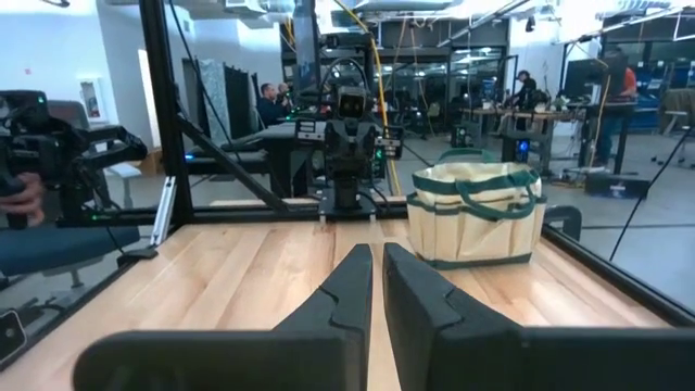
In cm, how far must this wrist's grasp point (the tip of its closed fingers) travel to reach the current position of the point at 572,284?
50.2

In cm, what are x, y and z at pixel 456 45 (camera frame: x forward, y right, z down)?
(546.8, 175.6, -238.7)

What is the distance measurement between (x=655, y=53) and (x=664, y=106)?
772 millimetres

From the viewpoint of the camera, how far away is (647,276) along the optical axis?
218.2 cm

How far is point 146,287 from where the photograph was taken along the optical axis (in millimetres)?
510

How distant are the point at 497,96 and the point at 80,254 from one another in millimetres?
5547

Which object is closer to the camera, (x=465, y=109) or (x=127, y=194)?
(x=127, y=194)

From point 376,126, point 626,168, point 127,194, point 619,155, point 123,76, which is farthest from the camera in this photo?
point 123,76

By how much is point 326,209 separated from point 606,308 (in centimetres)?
51.0

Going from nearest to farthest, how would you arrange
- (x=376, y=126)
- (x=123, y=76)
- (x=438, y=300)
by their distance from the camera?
(x=438, y=300) → (x=376, y=126) → (x=123, y=76)

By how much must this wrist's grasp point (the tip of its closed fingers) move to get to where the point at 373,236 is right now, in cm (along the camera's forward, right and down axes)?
(57.3, 4.5, 5.6)

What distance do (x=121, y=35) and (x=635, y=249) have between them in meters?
6.325

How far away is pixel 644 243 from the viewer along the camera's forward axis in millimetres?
2635

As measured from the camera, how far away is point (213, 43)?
536.1 centimetres

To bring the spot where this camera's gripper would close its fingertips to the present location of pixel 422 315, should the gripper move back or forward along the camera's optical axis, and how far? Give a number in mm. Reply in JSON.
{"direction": "back", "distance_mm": 39}

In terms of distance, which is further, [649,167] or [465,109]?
[465,109]

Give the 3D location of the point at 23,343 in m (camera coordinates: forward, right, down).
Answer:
(0.378, -0.347, 0.158)

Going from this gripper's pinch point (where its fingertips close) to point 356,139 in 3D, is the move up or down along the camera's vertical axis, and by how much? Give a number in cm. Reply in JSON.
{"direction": "up", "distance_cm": 11.2}

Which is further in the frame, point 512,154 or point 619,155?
point 512,154

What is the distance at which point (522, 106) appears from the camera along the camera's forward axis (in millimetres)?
5011

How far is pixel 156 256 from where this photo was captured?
0.614 m

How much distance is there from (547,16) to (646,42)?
4.672ft

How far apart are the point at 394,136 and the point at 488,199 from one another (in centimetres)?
20.5

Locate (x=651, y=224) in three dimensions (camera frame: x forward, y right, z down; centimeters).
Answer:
(300.6, 265.1, 22.9)

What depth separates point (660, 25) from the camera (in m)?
4.939

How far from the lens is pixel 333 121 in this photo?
586mm

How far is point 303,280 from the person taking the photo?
518 millimetres
